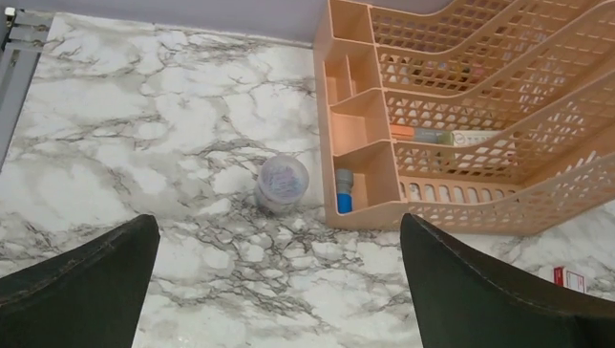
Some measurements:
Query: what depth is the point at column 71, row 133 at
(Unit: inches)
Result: 19.6 in.
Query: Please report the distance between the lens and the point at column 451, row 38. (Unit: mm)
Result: 669 mm.
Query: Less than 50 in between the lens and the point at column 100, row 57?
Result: Yes.
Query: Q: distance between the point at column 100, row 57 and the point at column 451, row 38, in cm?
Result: 53.3 cm.
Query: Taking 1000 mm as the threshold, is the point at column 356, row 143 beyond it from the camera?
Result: No.
